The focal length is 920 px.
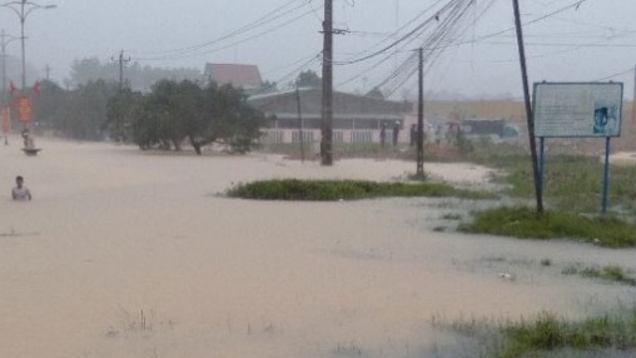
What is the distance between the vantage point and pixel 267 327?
844cm

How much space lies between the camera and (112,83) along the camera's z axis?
72.7 metres

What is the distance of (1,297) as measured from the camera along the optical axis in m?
9.58

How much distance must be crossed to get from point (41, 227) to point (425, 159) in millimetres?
24833

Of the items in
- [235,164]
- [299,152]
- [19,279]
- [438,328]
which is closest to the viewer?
[438,328]

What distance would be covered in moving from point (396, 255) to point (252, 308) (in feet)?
13.5

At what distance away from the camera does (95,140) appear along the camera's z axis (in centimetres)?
6640

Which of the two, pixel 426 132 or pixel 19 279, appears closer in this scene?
pixel 19 279

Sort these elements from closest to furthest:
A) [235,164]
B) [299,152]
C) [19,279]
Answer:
[19,279], [235,164], [299,152]

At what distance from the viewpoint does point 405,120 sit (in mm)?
66290

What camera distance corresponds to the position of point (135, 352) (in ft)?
24.5

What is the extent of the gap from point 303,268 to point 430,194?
37.0ft

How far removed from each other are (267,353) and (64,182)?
2072 cm

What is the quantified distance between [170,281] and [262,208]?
28.6 feet

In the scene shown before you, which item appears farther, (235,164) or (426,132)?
(426,132)

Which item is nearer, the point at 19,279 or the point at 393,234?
the point at 19,279

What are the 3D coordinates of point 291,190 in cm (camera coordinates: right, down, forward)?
(-64, 28, 2154)

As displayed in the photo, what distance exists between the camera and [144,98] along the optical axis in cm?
4293

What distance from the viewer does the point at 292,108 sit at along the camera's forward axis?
59.2m

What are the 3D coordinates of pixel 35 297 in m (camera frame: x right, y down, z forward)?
(-3.00, 1.26, 9.59)

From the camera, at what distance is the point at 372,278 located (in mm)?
11142

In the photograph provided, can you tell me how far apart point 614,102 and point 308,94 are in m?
42.0

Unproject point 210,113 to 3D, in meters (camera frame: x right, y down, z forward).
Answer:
(-4.83, -2.97, 41.26)
